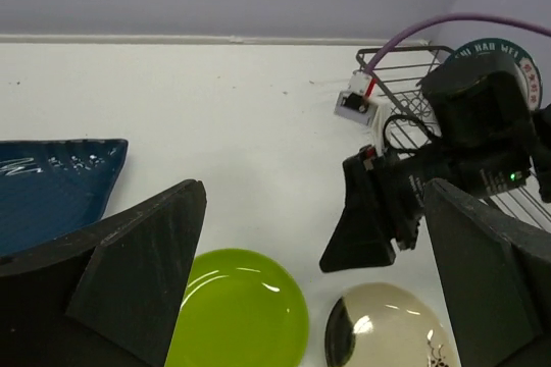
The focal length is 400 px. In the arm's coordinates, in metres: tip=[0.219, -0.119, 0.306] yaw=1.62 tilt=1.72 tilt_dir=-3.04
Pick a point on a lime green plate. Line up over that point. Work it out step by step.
Lime green plate: at (241, 328)
Spot straight below the gripper: below the image
Offset right in the image ≈ 0.013 m
Offset up in the image ≈ 0.066 m
Image right, in the arm's axes = (cos(yaw), sin(yaw)) = (cos(1.62), sin(1.62)) = (-0.049, 0.999)
Image up, in the arm's axes = (-sin(yaw), cos(yaw)) = (-0.999, -0.049)
Move = offset right * image right + offset up * image up = 0.013 * (-0.049, 0.999) + 0.066 * (-0.999, -0.049) = (-0.067, 0.010) m
Target = tip + move = (0.219, -0.119) + (-0.067, 0.010) = (0.152, -0.109) m
Length of the move = sqrt((-0.067)^2 + 0.010^2) = 0.068 m
Lined up before the move (within 0.02 m)? 0.068 >= 0.02, so no
